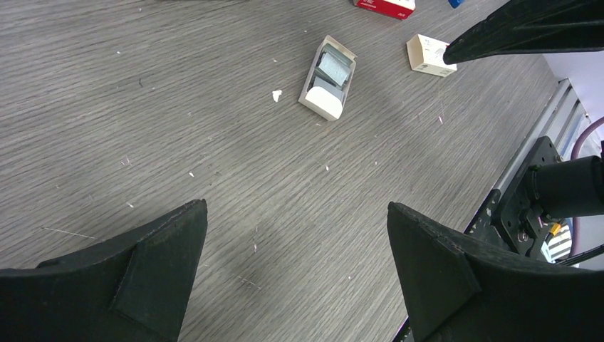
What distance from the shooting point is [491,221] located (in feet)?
1.028

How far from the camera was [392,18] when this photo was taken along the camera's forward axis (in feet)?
1.022

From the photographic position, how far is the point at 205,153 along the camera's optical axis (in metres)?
0.180

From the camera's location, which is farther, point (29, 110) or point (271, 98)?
point (271, 98)

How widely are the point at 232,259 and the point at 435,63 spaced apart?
10.48 inches

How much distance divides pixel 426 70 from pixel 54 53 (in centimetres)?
29.9

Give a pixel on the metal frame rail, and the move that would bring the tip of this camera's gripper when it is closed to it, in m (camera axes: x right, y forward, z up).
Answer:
(537, 130), offset (0.334, 0.279, 0.078)

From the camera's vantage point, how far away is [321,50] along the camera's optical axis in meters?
0.232

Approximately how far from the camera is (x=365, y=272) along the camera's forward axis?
21.9 centimetres

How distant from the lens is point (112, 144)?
0.513 ft

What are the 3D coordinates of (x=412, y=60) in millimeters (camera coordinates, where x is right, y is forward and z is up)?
(109, 304, 111)

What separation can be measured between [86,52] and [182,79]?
0.049 m

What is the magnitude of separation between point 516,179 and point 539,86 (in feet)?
0.734

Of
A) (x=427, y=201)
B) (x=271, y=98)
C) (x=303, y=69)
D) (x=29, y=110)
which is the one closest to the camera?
(x=29, y=110)

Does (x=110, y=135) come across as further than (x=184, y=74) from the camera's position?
No

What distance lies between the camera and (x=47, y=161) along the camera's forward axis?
141 millimetres

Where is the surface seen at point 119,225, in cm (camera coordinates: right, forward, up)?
(-9.0, 15.0, -2.6)

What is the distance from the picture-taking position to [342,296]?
0.205 metres
